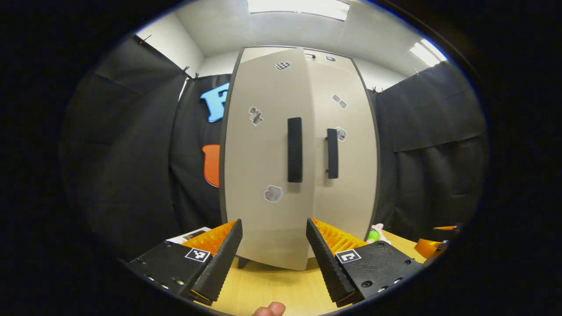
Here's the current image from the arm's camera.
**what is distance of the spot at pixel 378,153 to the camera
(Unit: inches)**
Maybe 15.1 inches.

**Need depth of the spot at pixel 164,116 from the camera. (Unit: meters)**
It's about 0.721 meters away.

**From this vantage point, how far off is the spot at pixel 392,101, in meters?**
Approximately 0.872 meters.

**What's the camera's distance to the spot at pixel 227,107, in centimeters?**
About 39.9 centimeters.

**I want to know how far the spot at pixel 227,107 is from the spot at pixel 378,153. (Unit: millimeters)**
It's about 520 millimeters.

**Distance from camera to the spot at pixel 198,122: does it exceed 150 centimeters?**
no

